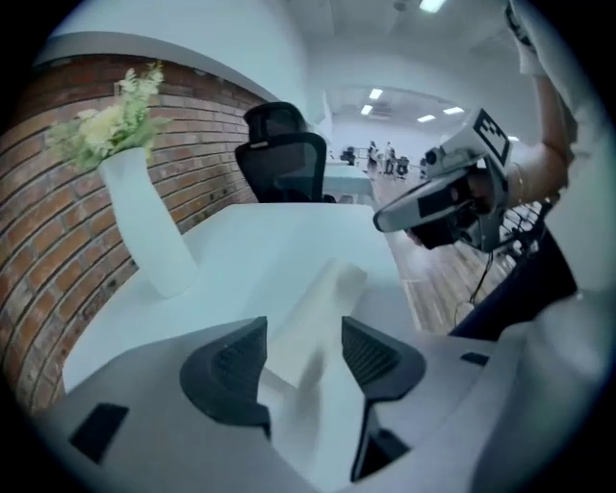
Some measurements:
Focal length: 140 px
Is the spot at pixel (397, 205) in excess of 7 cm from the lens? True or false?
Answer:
true
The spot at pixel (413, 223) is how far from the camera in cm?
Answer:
11.2
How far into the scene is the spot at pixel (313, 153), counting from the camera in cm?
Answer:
51.7
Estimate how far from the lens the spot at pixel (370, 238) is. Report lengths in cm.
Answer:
31.1
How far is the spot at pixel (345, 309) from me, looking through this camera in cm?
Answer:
16.3
